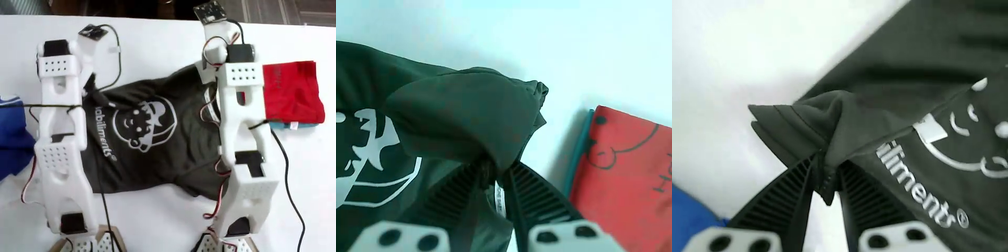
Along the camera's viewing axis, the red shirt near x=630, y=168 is twenty-two centimetres out.
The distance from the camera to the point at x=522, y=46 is twenty-four centimetres.
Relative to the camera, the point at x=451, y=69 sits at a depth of twenty-three centimetres.
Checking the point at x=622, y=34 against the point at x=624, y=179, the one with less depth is the point at x=624, y=179.
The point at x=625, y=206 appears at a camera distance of twenty-one centimetres.
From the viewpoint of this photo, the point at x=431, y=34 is twenty-three centimetres away.
